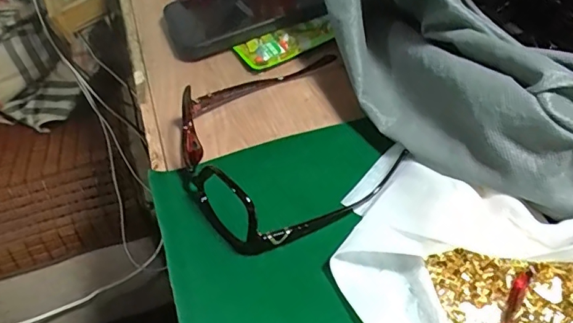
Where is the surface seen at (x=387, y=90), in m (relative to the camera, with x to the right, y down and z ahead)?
(0.079, -0.055, 0.373)

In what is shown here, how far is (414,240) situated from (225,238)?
12.5cm

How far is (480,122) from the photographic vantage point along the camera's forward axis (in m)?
0.299

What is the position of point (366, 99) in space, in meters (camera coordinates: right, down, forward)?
(0.061, -0.047, 0.364)

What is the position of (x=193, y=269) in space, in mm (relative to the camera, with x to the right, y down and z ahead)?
(-61, 71, 315)

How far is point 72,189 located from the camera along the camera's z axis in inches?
32.94

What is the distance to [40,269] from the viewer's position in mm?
843

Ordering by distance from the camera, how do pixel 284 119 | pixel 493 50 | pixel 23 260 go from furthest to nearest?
pixel 23 260, pixel 284 119, pixel 493 50

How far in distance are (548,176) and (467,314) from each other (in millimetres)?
95

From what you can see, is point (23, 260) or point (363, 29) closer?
point (363, 29)

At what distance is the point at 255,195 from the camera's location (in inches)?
13.93

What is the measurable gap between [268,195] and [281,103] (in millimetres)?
90

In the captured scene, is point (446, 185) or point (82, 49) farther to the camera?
point (82, 49)

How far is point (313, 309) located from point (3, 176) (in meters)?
0.777

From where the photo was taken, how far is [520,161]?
28.6cm

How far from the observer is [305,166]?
0.363 meters

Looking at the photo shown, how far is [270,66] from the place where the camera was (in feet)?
1.397

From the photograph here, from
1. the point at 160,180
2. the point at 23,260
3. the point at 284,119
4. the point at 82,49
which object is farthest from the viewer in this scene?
the point at 82,49

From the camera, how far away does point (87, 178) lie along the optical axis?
84.7cm

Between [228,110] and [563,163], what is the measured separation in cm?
24.8

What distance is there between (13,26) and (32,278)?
51.6cm

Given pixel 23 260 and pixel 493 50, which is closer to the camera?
pixel 493 50

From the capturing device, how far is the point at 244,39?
1.452 feet
